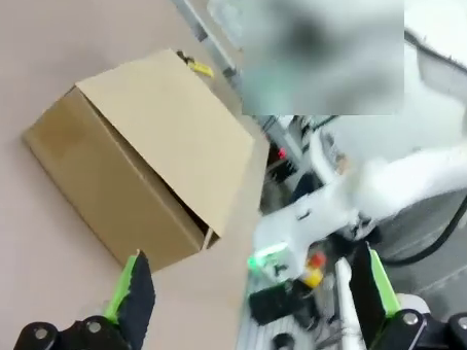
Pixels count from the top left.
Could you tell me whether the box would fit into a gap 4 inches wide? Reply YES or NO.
NO
